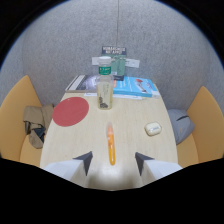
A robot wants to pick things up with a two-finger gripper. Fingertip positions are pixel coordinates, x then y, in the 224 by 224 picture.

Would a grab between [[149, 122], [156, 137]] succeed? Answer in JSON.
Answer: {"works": true}

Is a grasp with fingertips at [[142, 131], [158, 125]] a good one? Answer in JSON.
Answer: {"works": true}

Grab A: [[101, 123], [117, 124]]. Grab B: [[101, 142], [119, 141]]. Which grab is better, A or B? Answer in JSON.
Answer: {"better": "B", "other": "off_balance"}

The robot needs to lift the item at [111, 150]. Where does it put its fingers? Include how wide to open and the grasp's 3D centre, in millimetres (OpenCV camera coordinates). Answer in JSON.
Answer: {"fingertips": [[104, 143], [117, 142]], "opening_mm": 41, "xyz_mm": [-3, 91, 254]}

